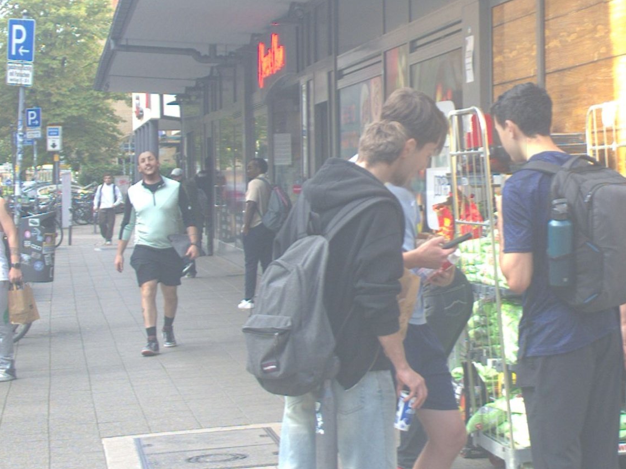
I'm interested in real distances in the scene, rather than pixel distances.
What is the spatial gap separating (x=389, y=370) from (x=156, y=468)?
159 inches

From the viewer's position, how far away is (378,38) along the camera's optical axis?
17399 millimetres

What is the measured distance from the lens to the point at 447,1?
556 inches

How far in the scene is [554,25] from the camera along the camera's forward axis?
1082 centimetres

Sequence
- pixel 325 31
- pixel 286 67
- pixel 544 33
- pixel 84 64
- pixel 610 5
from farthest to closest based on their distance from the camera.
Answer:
pixel 84 64 > pixel 286 67 > pixel 325 31 > pixel 544 33 > pixel 610 5

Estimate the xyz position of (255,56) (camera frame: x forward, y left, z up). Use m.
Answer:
(28.10, 0.86, 2.61)

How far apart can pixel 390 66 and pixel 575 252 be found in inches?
442

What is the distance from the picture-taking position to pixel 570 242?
5940 millimetres

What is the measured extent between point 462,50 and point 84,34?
215 feet

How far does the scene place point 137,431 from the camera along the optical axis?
37.8ft

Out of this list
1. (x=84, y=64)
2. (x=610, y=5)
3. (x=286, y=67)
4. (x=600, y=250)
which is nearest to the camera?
(x=600, y=250)

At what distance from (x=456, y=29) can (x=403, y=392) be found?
7.81 meters

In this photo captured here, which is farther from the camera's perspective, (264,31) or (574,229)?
(264,31)

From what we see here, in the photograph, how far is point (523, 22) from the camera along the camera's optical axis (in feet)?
38.2

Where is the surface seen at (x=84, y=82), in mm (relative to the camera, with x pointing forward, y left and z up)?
(78000, 9399, 6198)

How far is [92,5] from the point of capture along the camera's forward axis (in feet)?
254

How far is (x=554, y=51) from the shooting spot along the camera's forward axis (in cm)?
1081

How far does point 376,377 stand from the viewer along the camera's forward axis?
20.3 feet

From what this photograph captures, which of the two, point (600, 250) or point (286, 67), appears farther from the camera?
point (286, 67)

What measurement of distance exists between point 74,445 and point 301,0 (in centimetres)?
1084

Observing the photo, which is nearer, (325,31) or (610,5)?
(610,5)

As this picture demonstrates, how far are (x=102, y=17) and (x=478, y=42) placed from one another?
2628 inches

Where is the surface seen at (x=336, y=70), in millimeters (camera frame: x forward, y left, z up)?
(20161, -255, 1738)
